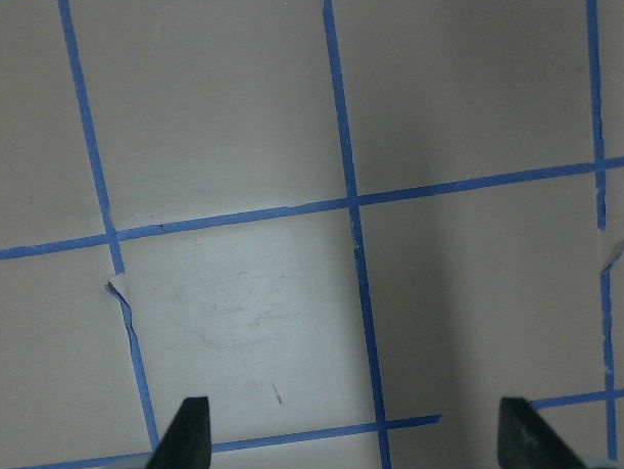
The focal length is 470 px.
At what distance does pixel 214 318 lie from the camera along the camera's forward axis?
482 millimetres

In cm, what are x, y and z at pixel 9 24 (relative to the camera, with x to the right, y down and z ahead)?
(-28.0, -19.5, 43.9)

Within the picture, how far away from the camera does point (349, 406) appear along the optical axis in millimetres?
495

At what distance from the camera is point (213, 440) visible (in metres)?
0.502

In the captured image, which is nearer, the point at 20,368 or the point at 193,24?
the point at 193,24

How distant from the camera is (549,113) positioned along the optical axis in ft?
1.471

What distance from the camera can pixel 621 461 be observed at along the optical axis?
1.651 ft

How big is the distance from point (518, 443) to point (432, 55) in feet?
1.271

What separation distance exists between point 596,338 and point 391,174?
0.273m

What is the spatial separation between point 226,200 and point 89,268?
15.4 centimetres

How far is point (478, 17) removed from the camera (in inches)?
17.15

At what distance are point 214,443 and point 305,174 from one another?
0.989 ft

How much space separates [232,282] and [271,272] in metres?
0.041

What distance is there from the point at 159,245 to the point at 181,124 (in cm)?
12.1

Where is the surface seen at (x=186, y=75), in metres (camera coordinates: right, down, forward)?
(-0.118, -0.150, 0.445)

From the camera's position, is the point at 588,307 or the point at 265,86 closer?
the point at 265,86

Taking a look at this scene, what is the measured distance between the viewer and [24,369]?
19.35 inches

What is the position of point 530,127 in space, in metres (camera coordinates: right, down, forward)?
(0.209, -0.103, 0.450)

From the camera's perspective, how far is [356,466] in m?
0.506

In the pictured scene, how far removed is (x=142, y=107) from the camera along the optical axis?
0.450m
